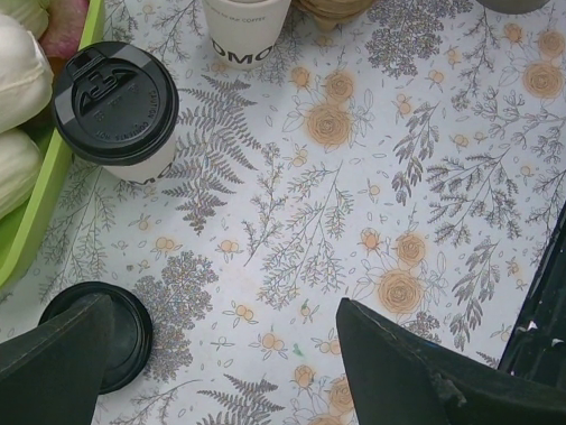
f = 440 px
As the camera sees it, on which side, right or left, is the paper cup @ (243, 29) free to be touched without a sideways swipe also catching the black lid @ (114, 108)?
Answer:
right
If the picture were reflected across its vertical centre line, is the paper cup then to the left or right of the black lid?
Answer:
left
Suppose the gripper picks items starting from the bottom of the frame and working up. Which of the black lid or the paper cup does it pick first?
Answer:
the black lid
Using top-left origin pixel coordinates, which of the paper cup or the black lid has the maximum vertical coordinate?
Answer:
the black lid
